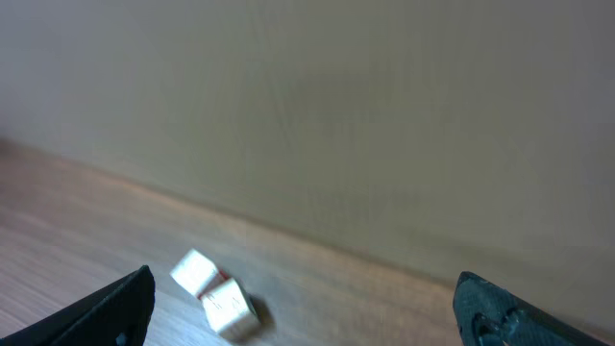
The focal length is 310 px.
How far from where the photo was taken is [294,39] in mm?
136

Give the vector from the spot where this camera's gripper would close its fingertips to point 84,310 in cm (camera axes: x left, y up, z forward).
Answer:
(4.8, 0.5, -2.8)

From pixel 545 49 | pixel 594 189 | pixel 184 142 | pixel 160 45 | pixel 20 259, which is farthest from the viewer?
pixel 20 259

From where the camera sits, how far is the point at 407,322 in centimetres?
23.3

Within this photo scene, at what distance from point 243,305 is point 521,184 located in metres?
0.20

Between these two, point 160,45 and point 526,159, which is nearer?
point 526,159

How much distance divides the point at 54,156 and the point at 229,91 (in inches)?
18.03

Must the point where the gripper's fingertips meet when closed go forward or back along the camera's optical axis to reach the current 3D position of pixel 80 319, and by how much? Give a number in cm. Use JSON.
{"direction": "back", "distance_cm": 3.0}

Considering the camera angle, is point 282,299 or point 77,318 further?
point 282,299

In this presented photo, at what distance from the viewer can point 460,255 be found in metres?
0.20

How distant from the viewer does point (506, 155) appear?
5.20 inches

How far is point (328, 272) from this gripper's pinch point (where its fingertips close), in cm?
18.6

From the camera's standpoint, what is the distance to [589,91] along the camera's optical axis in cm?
10.1

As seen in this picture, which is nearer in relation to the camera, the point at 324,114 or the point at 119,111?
the point at 324,114

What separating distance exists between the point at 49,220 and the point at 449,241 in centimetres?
45.3

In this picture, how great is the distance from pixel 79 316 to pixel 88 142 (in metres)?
0.37

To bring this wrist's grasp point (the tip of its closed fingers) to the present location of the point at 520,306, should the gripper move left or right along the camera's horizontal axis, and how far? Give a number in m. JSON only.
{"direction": "right", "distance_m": 0.049}

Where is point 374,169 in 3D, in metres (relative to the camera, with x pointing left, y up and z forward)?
(-0.040, 0.001, 0.177)

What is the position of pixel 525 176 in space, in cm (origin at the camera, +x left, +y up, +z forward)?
(-9.7, -0.2, 13.6)

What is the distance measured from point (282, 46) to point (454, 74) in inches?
2.92

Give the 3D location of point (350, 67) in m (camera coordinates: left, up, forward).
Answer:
(-0.020, 0.045, 0.135)

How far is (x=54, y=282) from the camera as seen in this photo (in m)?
0.32

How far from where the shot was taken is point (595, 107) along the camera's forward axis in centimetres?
10.4

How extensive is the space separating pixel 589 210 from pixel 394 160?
86mm

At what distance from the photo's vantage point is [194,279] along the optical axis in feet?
0.85

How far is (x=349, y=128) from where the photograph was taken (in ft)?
0.53

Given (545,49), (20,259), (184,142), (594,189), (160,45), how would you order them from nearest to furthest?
(545,49)
(594,189)
(160,45)
(184,142)
(20,259)
